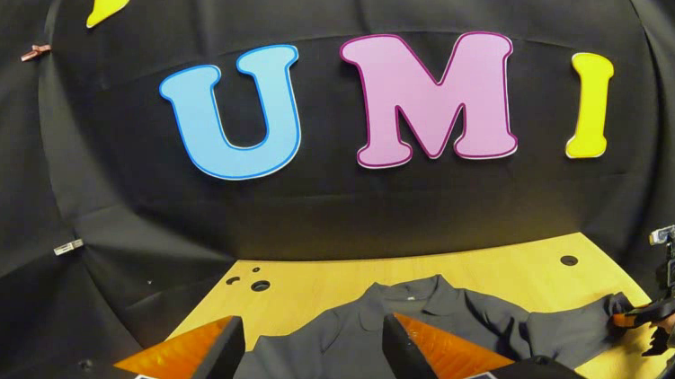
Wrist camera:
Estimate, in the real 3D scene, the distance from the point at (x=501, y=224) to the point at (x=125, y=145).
I get 1042 millimetres.
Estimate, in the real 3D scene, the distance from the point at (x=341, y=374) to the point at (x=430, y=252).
I get 459 millimetres.
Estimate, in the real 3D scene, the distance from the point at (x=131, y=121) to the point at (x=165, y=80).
I get 173 millimetres.
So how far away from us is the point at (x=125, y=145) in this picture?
The depth is 629 millimetres.
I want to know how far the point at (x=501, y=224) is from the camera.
The point at (x=501, y=224) sits about 668 millimetres away.
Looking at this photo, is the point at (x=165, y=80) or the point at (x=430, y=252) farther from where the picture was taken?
Farther: the point at (x=430, y=252)
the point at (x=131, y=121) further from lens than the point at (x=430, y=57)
yes
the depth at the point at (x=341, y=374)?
I'd estimate 395 millimetres.
